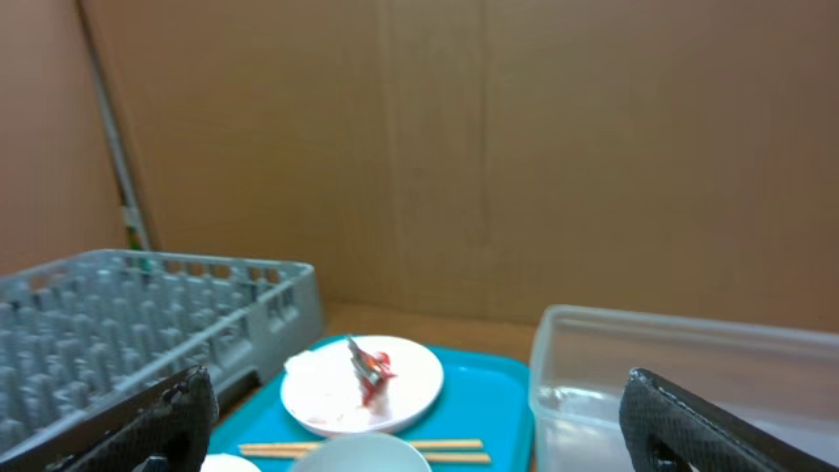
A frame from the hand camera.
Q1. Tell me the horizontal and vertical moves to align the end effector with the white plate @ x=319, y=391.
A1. 0.115m left and 0.302m down should do it.

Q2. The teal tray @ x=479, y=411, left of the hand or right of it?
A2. Right, as far as I can tell.

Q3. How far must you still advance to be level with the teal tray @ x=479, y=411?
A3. Approximately 0.268m.

